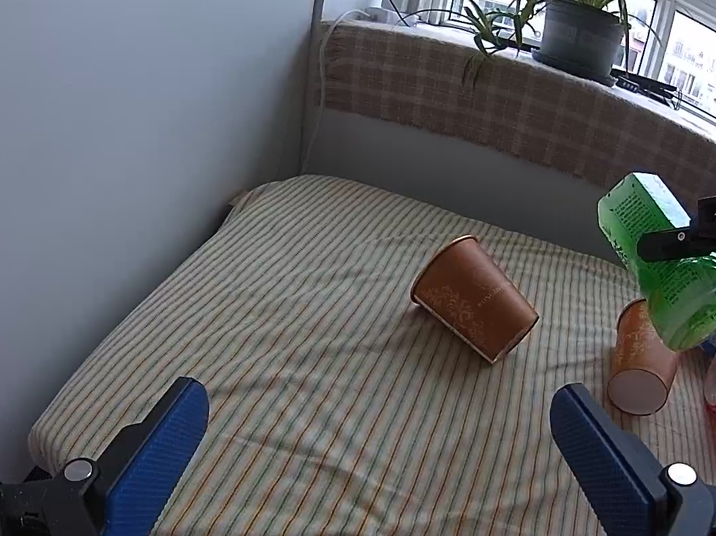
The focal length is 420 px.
[INFO] less depth (the potted plant vs the striped table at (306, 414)): the striped table
[INFO] the orange paper cup width, estimated: 0.059 m
[INFO] length estimate for the orange paper cup: 0.089 m
[INFO] estimated 3D distance, the potted plant at (580, 21) to the orange paper cup at (472, 305): 0.493 m
